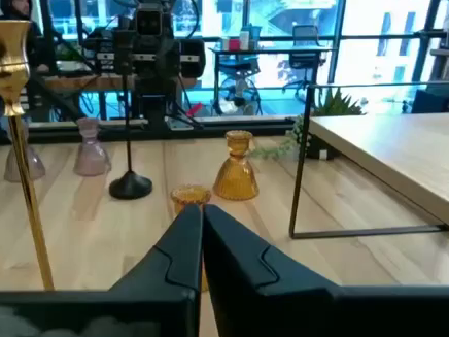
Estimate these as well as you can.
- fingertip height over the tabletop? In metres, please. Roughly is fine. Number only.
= 0.18
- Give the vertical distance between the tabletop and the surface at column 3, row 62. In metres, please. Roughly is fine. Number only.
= 0.22
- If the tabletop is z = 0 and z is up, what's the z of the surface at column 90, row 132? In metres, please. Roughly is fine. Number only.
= 0.07
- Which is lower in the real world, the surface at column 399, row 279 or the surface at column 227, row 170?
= surface at column 399, row 279
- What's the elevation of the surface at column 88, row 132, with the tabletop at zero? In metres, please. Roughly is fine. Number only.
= 0.07
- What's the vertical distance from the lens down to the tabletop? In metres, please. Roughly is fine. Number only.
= 0.24
